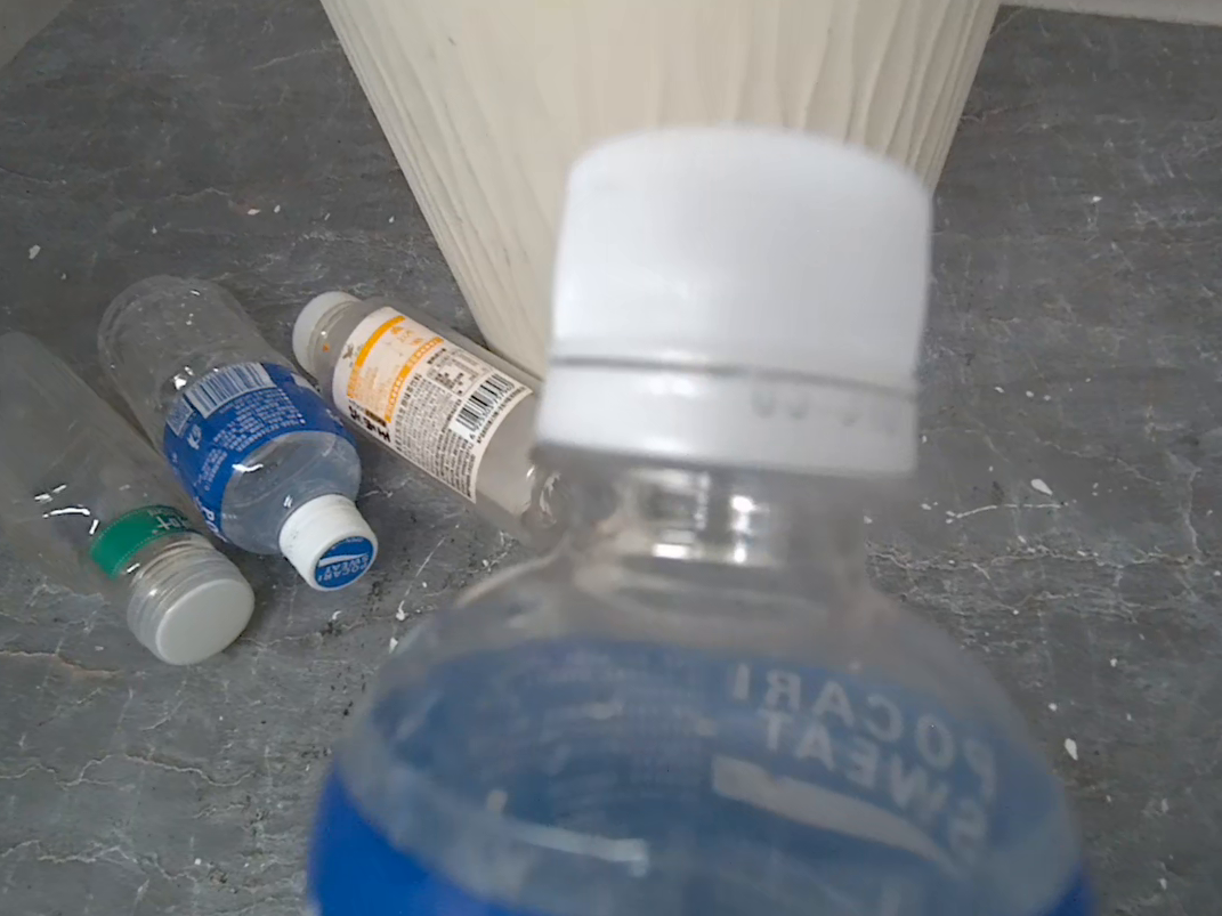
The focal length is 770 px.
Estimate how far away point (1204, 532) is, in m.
0.317
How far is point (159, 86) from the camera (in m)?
0.518
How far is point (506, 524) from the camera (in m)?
0.312
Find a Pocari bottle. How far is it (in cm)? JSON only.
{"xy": [265, 460], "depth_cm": 29.5}
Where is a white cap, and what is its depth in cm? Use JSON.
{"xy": [325, 541], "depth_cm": 29.1}
